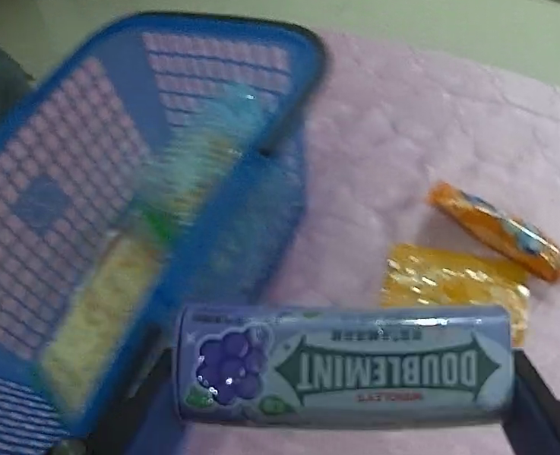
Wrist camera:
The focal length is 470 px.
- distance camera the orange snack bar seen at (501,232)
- ~272 millimetres
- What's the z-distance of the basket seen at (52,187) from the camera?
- ~286 millimetres
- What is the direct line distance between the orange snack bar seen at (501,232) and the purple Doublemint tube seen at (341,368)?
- ~216 millimetres
